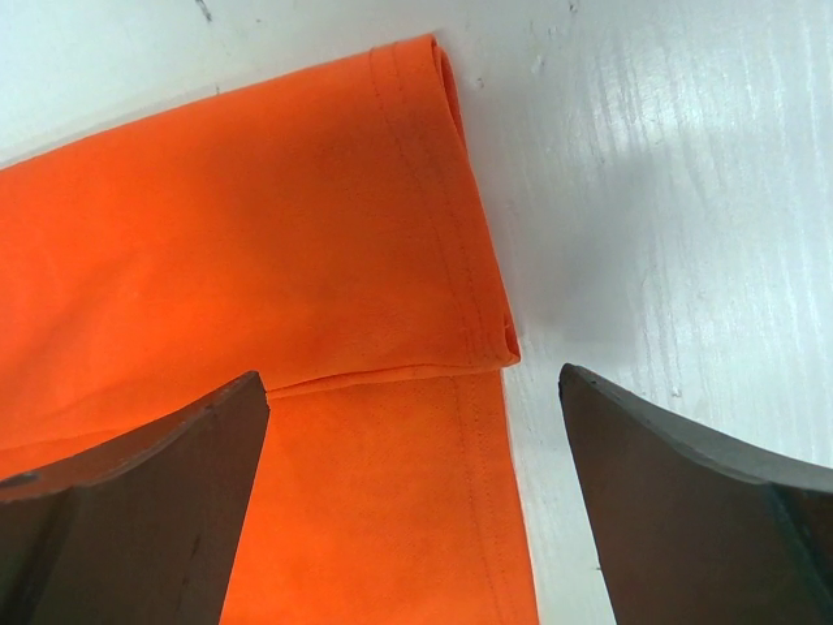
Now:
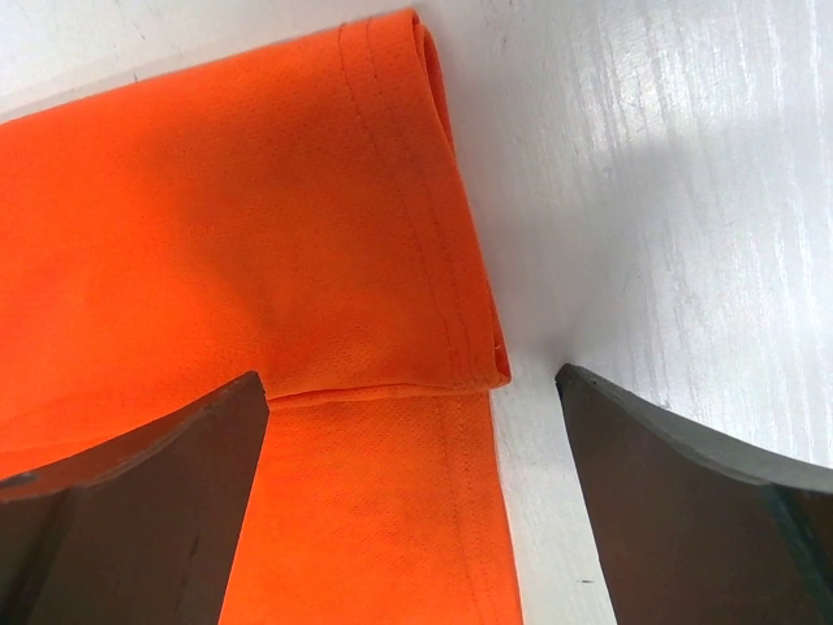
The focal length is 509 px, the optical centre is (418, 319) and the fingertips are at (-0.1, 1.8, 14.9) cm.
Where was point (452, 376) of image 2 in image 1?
[467, 355]
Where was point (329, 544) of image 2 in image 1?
[352, 527]
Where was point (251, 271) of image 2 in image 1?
[288, 264]
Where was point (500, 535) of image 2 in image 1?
[513, 515]
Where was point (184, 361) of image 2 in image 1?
[225, 347]
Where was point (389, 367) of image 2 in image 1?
[410, 349]
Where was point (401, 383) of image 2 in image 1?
[421, 364]
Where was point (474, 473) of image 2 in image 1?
[488, 453]
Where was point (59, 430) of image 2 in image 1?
[108, 416]
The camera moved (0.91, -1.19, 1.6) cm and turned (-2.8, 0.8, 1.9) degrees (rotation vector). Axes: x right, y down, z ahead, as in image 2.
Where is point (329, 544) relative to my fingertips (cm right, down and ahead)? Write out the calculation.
Same point in image 1: (352, 527)
Lens distortion: small
With the camera's turn undone = (352, 527) rotated by (2.8, -0.8, -1.9) degrees = (352, 501)
Parallax in y = 501 - 544 = -43 px
Pixels from centre = 501 - 319 = 182 px
Depth = (focal length * move down - pixels from centre * move ahead) / parallax = (509 * (-1.19) - 182 * 1.6) / (-43) = (-605.71 - 291.2) / (-43) = -896.91 / (-43) = 20.9 cm
Right of the camera = (x - centre x) * depth / focal length = (329 - 418) * 20.9 / 509 = -3.7 cm
Down from the camera = (y - centre y) * depth / focal length = (544 - 319) * 20.9 / 509 = 9.2 cm
From the fingertips = (right, down, depth) - fingertips = (-3.7, 9.2, 20.9) - (-0.1, 1.8, 14.9) = (-3.6, 7.4, 6.0) cm
If I closed now, would that point be between the fingertips? no
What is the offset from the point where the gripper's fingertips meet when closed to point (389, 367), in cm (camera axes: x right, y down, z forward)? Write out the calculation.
Same point in image 1: (410, 349)
Lens distortion: small
With the camera's turn undone = (410, 349) rotated by (2.8, -0.8, -1.9) degrees = (403, 324)
Parallax in y = 324 - 367 = -43 px
Pixels from centre = 324 - 319 = 5 px
Depth = (focal length * move down - pixels from centre * move ahead) / parallax = (509 * (-1.19) - 5 * 1.6) / (-43) = (-605.71 - 8) / (-43) = -613.71 / (-43) = 14.3 cm
Right of the camera = (x - centre x) * depth / focal length = (389 - 418) * 14.3 / 509 = -0.8 cm
Down from the camera = (y - centre y) * depth / focal length = (367 - 319) * 14.3 / 509 = 1.3 cm
From the fingertips = (right, down, depth) - fingertips = (-0.8, 1.3, 14.3) - (-0.1, 1.8, 14.9) = (-0.7, -0.5, -0.6) cm
If I closed now, would that point be between the fingertips? yes
